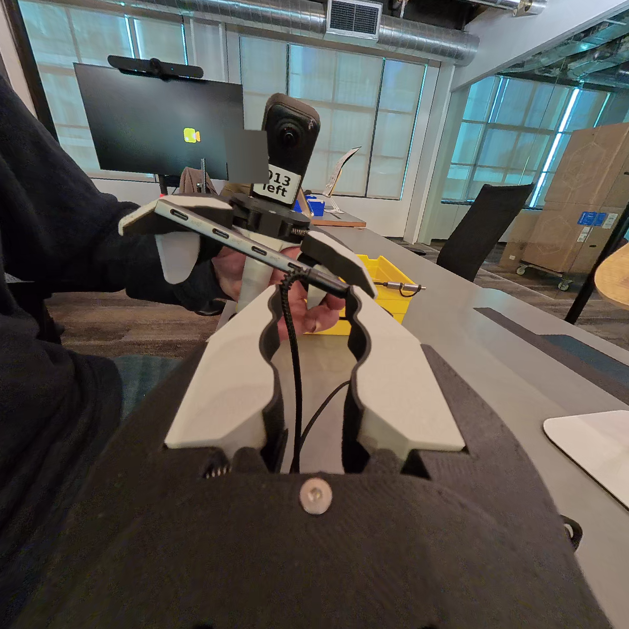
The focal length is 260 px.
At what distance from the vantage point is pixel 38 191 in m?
0.280

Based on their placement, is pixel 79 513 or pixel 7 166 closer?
pixel 79 513

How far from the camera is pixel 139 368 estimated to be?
0.367m

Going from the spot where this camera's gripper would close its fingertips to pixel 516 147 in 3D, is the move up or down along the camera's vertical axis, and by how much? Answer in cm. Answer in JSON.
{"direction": "up", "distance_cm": 300.6}

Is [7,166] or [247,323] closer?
[247,323]

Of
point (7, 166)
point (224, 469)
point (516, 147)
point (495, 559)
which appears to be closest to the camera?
point (495, 559)

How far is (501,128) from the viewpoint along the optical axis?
15.182 feet

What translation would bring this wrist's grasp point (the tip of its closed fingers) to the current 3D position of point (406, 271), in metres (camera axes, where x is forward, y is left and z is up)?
(0.767, -0.319, 0.134)

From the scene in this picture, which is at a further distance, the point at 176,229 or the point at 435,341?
the point at 435,341

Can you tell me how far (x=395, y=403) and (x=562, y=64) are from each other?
6298mm

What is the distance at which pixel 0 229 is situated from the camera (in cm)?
27.3

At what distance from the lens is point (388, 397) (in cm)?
7.4

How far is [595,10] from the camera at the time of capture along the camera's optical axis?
2.378 m

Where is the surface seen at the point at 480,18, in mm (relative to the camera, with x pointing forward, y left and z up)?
(3588, -2256, 4020)

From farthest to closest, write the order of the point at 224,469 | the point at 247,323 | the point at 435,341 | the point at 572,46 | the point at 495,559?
1. the point at 572,46
2. the point at 435,341
3. the point at 247,323
4. the point at 224,469
5. the point at 495,559

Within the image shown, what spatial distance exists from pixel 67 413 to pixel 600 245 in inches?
172.42

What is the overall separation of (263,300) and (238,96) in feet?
12.767

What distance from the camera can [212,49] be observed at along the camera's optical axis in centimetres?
368.7

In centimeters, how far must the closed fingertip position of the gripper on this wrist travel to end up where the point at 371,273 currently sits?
49.3

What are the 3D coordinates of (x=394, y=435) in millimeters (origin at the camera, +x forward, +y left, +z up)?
(65, -20, -30)

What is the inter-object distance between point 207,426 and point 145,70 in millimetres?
4103

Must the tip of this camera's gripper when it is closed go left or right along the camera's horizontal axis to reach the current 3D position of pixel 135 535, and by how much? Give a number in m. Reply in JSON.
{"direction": "left", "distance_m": 0.030}

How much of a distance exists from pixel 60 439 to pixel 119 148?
4.032 m

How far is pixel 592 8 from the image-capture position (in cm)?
240.0

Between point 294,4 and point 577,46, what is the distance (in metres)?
3.591

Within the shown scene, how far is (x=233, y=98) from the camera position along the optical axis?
118.13 inches

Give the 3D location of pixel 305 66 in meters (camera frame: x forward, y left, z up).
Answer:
(4.126, 0.141, 3.885)
